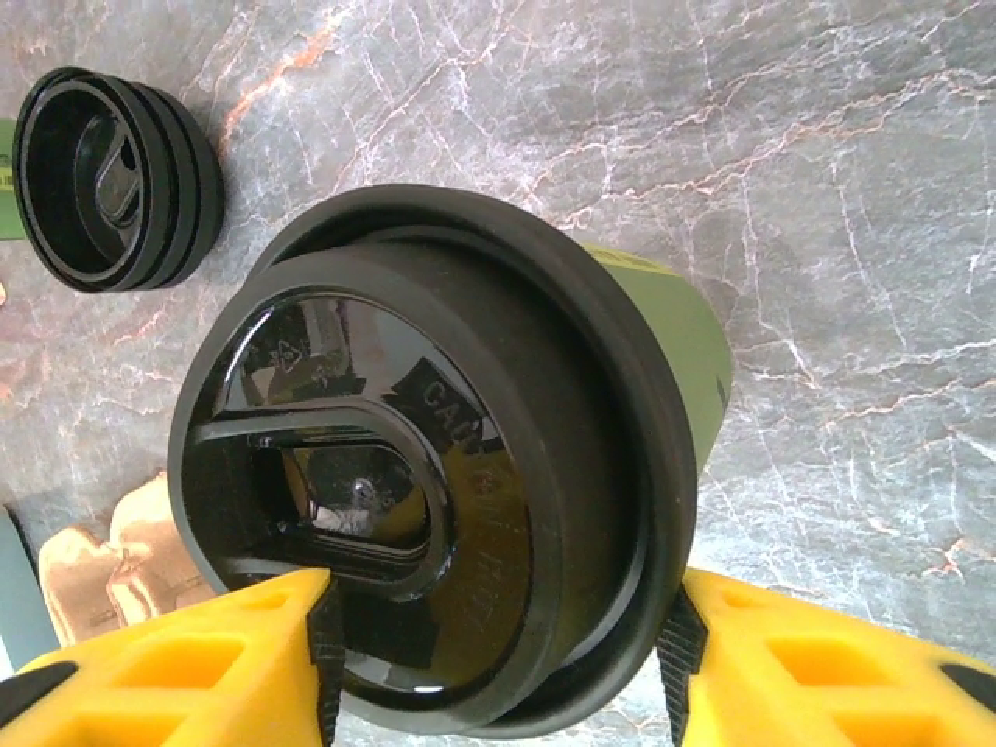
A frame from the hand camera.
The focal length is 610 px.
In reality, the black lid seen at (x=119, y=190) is 9cm wide.
